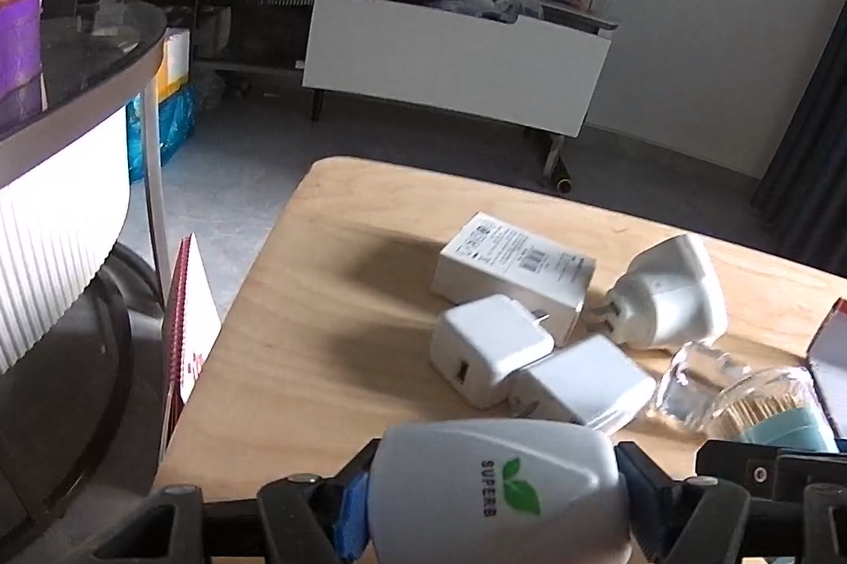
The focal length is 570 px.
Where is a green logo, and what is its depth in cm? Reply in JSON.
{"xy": [517, 492], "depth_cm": 11.5}
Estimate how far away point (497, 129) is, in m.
1.471
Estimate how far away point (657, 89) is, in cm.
144.8
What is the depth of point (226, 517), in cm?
8.7
